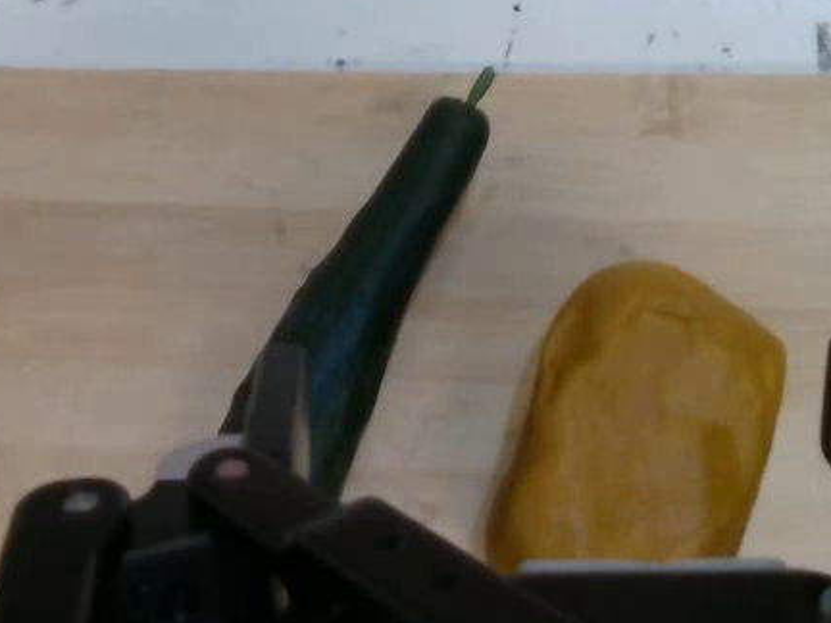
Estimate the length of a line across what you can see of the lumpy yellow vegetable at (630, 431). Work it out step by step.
Real size: about 5.4 cm
Opposite edges: (532, 400), (761, 473)
Size in pixels = sqrt((761 - 532)^2 + (473 - 400)^2) = 240 px
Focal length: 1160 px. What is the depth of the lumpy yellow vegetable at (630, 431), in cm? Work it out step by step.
Distance = focal length * real size / size in pixels = 1160 * 5.4 / 240 = 26.1 cm
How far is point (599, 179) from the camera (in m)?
0.340
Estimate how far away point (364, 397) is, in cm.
29.8
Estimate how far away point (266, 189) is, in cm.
35.2
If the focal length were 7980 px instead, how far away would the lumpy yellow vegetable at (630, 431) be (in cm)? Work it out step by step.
Distance = focal length * real size / size in pixels = 7980 * 5.4 / 240 = 179.6 cm
